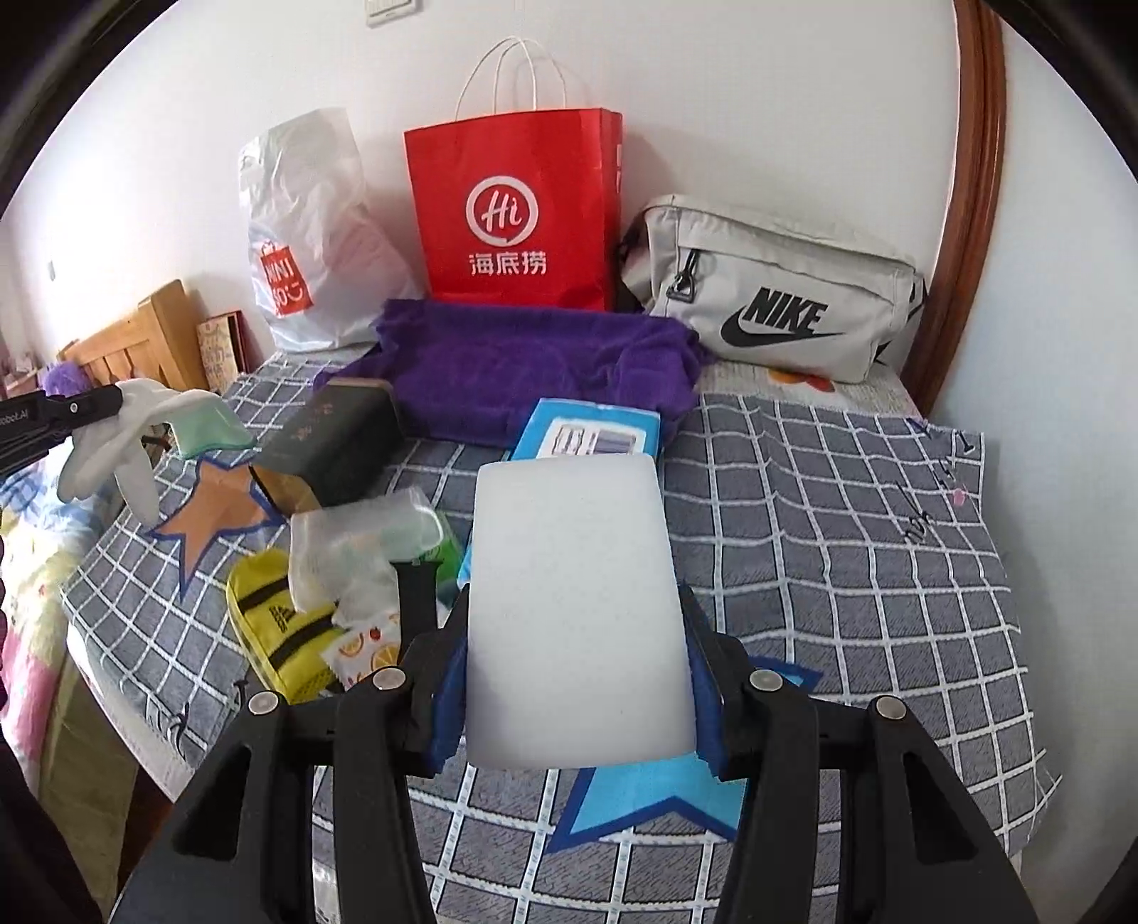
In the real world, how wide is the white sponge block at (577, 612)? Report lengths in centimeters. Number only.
5
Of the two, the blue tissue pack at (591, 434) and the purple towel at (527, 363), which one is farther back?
purple towel
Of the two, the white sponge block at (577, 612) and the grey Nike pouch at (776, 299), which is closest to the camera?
white sponge block
